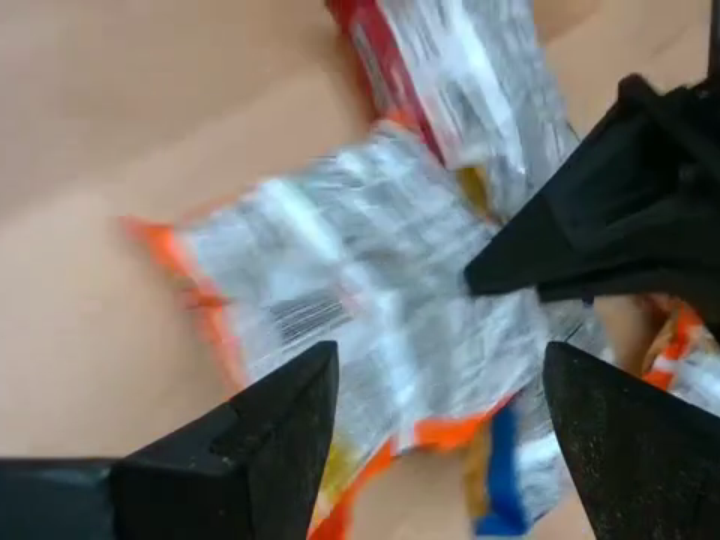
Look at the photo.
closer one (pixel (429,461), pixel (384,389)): pixel (384,389)
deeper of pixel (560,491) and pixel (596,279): pixel (560,491)
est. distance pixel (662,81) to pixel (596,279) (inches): 11.2
